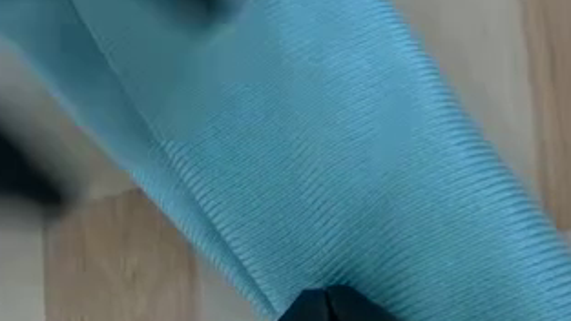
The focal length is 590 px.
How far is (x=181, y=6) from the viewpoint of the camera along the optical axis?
13.3 centimetres

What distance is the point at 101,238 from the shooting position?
0.133m

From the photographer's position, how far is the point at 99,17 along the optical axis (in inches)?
5.49

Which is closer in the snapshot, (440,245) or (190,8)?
(440,245)

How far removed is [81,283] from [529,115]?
0.100 metres

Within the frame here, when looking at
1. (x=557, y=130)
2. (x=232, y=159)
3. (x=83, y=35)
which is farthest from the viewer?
(x=83, y=35)

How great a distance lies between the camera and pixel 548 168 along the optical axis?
0.100m

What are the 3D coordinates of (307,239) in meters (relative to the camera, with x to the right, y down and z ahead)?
(0.004, 0.015, 0.112)

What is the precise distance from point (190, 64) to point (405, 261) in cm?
6.2

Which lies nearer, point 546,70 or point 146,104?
point 546,70

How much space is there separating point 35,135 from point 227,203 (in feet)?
0.198

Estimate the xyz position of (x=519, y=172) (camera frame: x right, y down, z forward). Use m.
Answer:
(0.040, 0.002, 0.101)

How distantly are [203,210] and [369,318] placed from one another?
47 millimetres

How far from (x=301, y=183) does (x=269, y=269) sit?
1.8 cm

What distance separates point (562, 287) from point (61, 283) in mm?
106

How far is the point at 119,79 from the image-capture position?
0.135 metres

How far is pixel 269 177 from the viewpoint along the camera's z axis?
11.7 cm

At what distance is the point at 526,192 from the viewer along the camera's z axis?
0.100 m

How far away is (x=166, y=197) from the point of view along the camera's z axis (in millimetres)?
127

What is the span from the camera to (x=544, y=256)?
9.6cm

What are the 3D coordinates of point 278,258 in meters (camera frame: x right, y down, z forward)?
(-0.001, 0.019, 0.113)

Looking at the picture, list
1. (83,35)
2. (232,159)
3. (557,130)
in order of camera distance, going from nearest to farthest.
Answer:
(557,130)
(232,159)
(83,35)

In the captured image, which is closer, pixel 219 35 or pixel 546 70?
pixel 546 70
